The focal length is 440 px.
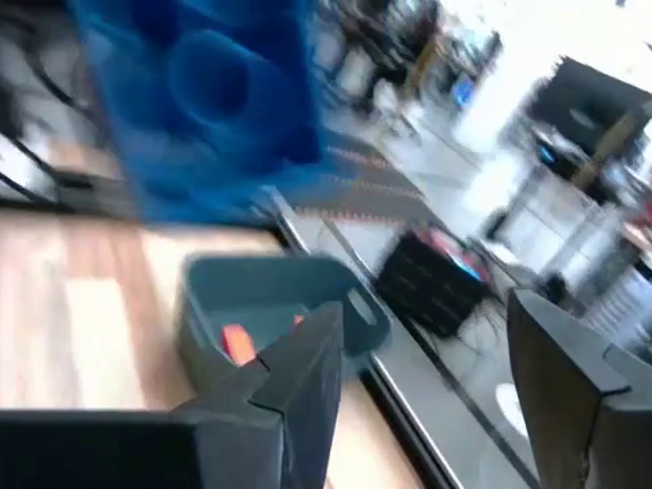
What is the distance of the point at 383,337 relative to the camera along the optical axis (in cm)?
46.9

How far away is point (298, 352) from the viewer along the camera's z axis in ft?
0.26

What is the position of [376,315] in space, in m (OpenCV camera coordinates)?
(0.058, 0.079, 0.489)

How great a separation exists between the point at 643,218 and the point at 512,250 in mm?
1024

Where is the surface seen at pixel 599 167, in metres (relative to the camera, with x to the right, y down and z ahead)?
(1.585, -0.445, 2.402)

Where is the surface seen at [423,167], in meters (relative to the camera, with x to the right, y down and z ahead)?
(0.978, -0.765, 4.337)

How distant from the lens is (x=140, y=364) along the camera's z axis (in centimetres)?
40.3

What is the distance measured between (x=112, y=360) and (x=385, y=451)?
26.7cm

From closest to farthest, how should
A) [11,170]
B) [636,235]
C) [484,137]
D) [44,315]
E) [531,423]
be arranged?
[531,423]
[44,315]
[11,170]
[636,235]
[484,137]

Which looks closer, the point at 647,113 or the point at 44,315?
the point at 44,315

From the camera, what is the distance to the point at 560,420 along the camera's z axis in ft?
0.23

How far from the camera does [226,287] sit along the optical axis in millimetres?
474

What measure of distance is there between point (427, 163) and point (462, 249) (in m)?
2.27

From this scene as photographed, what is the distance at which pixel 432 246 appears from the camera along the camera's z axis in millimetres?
2082

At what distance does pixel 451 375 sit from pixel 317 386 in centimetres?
213.3

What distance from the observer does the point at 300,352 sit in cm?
7.9

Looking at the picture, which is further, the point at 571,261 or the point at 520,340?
the point at 571,261

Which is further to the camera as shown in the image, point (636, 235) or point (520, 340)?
point (636, 235)

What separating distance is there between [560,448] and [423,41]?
15.517 feet

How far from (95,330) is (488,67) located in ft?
15.28

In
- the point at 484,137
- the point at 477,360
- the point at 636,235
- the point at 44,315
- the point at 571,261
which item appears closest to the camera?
the point at 44,315

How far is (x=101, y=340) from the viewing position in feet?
1.33

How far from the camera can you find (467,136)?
175.93 inches
